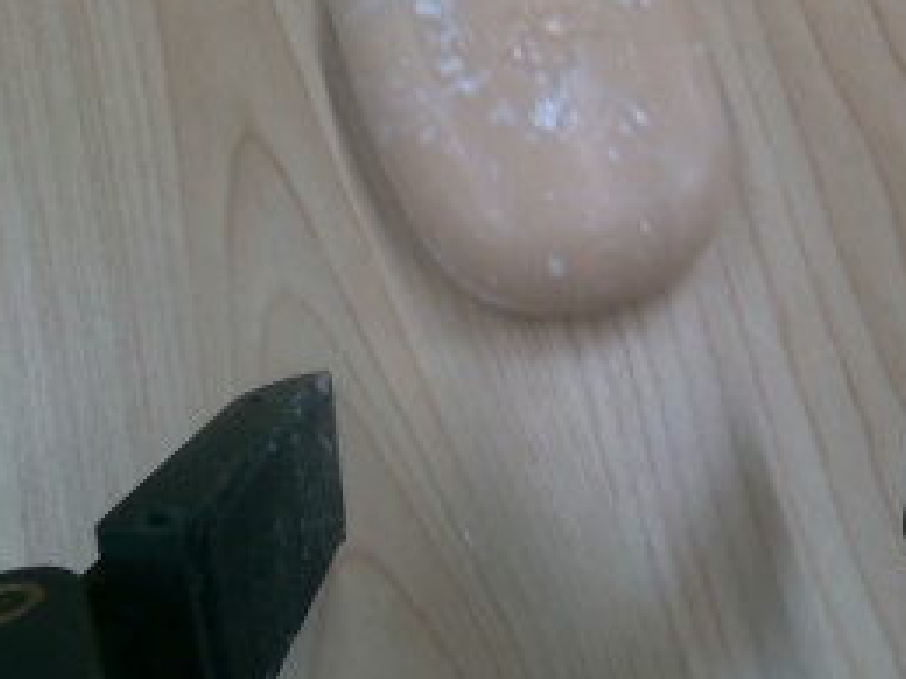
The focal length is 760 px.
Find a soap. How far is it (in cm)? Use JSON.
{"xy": [536, 89], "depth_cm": 11.4}
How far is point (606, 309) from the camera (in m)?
0.123
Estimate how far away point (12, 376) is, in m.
0.122
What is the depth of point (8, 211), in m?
0.128
